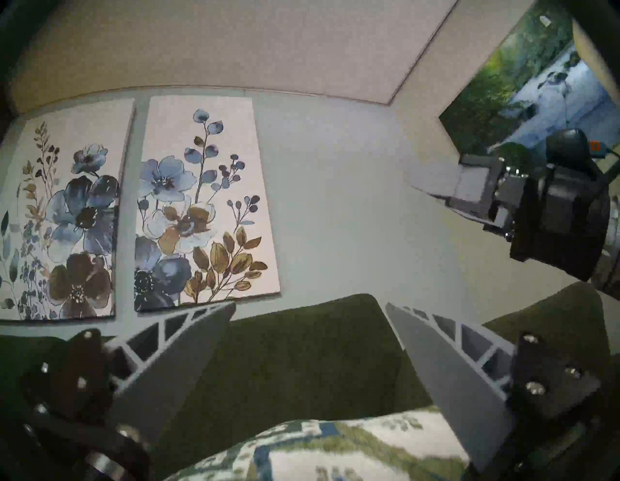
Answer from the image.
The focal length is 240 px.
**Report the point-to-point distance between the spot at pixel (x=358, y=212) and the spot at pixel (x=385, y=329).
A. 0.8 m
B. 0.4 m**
A

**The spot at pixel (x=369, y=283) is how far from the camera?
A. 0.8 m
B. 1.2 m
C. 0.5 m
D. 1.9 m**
B

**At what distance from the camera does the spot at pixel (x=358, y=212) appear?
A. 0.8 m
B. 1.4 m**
B

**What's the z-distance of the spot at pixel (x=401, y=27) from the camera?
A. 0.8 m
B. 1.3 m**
B

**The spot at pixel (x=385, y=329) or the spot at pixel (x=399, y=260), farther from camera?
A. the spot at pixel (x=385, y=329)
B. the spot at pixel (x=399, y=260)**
B

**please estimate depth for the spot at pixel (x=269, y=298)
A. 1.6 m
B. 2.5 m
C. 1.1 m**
C

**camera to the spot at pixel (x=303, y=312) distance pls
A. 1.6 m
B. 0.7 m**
B

